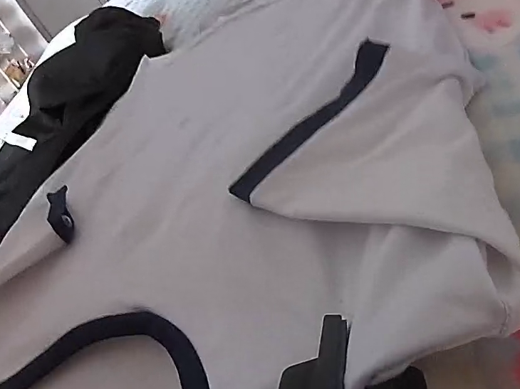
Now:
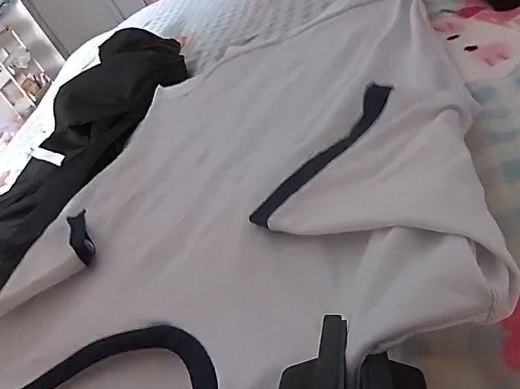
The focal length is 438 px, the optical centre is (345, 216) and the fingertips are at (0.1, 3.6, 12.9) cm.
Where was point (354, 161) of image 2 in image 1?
[345, 132]
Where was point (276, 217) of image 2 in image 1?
[259, 192]
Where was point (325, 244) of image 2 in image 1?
[315, 227]
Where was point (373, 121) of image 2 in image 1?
[368, 82]
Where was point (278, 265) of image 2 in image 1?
[264, 245]
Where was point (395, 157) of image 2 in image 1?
[391, 131]
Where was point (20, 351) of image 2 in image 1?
[1, 338]
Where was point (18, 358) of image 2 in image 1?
[0, 346]
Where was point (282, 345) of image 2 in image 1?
[273, 338]
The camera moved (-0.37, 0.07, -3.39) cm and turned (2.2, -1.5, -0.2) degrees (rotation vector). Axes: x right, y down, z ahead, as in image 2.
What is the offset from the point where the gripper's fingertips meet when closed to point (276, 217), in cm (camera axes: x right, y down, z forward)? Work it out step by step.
Same point in image 1: (259, 192)
Lens distortion: small
Without the rotation = (259, 192) rotated by (-2.2, 1.5, 0.2) degrees = (271, 209)
Disparity in y = 209 − 217 = -8 px, too small to triangulate
Depth by eye ≈ 21.8 cm
Right of the camera = (x − centre x) × depth / focal length = (276 − 345) × 21.8 / 438 = -3.4 cm
Down from the camera = (y − centre y) × depth / focal length = (217 − 216) × 21.8 / 438 = 0.0 cm
From the fingertips = (right, down, depth) − fingertips = (-3.4, 0.0, 21.8) − (0.1, 3.6, 12.9) = (-3.5, -3.6, 8.9) cm
Is that point where the fingertips would close? no
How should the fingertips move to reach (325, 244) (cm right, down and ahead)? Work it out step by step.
Same point in image 1: (315, 227)
Lens distortion: small
Without the rotation = (315, 227) rotated by (-2.2, 1.5, 0.2) degrees = (326, 244)
Disparity in x = 326 − 325 = 1 px, too small to triangulate
Depth by eye ≈ 20.2 cm
Right of the camera = (x − centre x) × depth / focal length = (325 − 345) × 20.2 / 438 = -0.9 cm
Down from the camera = (y − centre y) × depth / focal length = (244 − 216) × 20.2 / 438 = 1.3 cm
From the fingertips = (right, down, depth) − fingertips = (-0.9, 1.3, 20.2) − (0.1, 3.6, 12.9) = (-1.0, -2.3, 7.3) cm
Is that point where the fingertips would close? no
